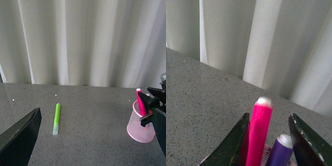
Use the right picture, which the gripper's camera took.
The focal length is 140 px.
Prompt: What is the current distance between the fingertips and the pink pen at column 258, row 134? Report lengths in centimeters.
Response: 1.5

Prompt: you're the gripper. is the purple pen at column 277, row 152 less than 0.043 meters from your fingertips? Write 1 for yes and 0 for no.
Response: 1

